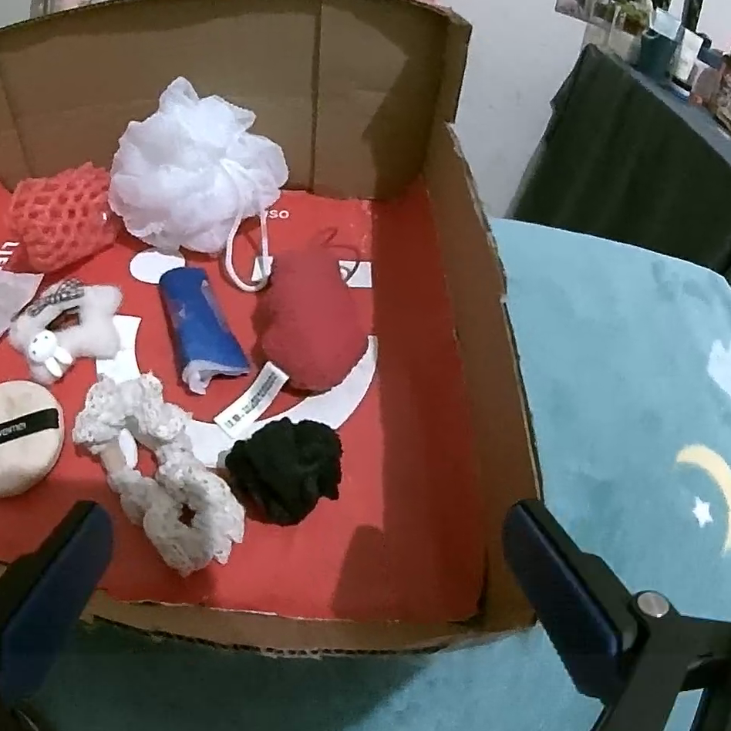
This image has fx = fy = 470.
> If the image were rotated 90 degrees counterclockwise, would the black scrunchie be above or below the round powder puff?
above
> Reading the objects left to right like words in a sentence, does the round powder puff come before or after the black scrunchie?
before
